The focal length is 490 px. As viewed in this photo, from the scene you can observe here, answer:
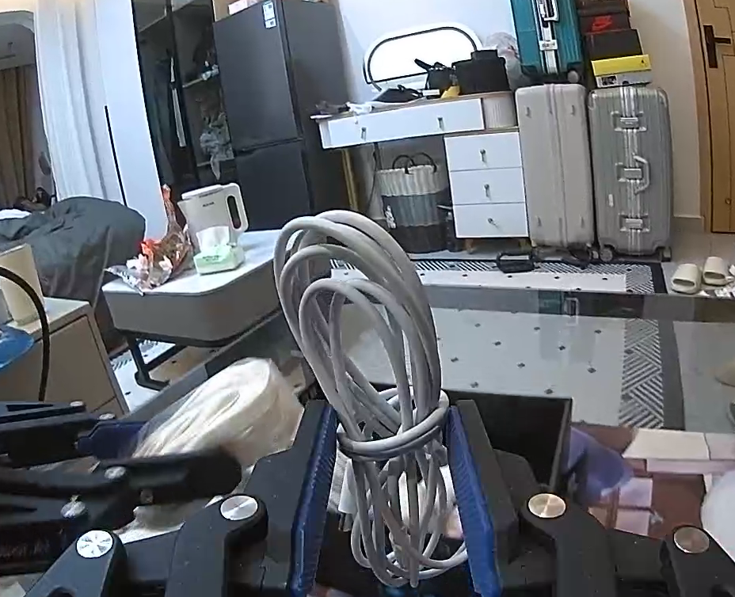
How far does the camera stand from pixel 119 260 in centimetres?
183.7

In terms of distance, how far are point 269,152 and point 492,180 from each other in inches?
46.96

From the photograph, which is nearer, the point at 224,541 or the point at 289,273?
the point at 224,541

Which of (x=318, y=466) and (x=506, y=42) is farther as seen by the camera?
(x=506, y=42)

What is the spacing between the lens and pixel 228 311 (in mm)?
1241

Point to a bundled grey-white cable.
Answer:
(383, 349)

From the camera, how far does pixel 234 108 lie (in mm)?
2514

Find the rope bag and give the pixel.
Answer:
(225, 405)

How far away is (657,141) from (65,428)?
2018mm

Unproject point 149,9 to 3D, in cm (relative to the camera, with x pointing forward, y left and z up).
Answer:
(256.3, 146.4, 189.2)

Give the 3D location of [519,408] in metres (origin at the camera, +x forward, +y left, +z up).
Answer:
(0.277, -0.090, -0.066)

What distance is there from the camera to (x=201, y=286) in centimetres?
122.4

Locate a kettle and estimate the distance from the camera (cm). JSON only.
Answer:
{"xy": [216, 216], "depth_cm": 144.3}

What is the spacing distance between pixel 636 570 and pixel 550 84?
2042mm

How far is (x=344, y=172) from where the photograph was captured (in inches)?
102.81

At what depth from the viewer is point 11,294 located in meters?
0.72

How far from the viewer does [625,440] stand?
12.36 inches

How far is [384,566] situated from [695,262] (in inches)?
81.73

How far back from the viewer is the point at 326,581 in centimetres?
24.3

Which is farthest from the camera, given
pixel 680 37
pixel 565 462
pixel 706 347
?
pixel 680 37
